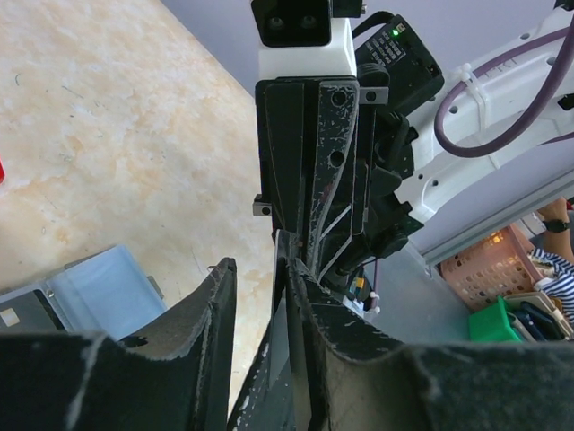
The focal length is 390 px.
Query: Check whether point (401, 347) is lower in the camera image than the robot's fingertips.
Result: Yes.
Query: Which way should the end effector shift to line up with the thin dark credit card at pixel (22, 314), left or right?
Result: Left!
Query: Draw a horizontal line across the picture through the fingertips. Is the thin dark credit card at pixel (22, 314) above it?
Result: No.
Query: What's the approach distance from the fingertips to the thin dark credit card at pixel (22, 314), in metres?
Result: Approximately 0.032 metres.
